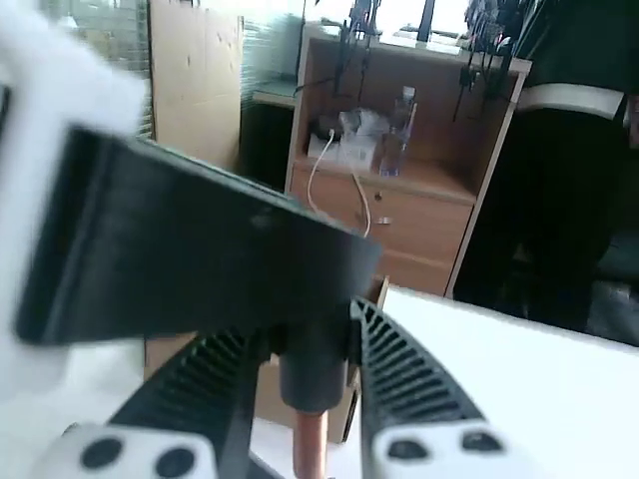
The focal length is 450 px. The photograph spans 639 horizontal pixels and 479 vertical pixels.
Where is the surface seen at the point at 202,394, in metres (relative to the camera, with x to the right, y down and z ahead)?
(-0.025, 0.031, 0.090)

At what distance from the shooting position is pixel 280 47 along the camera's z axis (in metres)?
1.721

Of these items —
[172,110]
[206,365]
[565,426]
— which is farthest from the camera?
[172,110]

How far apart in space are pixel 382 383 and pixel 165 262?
0.053 meters

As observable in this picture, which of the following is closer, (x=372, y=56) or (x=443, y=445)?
(x=443, y=445)

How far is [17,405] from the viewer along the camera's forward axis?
0.983 feet

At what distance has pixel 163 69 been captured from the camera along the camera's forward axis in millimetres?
1074

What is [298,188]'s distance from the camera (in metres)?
1.221

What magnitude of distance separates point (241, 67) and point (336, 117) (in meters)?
0.398

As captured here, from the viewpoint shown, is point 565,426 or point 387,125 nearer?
point 565,426

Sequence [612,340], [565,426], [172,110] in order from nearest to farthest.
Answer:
[565,426]
[172,110]
[612,340]

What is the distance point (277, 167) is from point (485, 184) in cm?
93.3

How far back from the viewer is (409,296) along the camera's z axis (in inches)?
19.64

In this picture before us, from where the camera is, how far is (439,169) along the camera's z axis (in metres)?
1.282

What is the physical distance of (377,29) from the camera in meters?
1.031

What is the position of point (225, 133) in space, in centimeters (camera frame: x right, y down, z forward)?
(-32.5, -33.3, 141.0)

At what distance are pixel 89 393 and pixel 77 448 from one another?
0.287 meters

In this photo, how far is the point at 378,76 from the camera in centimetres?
123.5

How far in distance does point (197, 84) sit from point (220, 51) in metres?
0.146

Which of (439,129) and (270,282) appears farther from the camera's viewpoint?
(439,129)

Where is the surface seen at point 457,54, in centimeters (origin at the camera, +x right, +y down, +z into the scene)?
(27.4, -39.5, 96.2)

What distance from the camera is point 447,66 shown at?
46.46 inches

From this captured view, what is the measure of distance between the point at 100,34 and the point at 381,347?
3.384ft
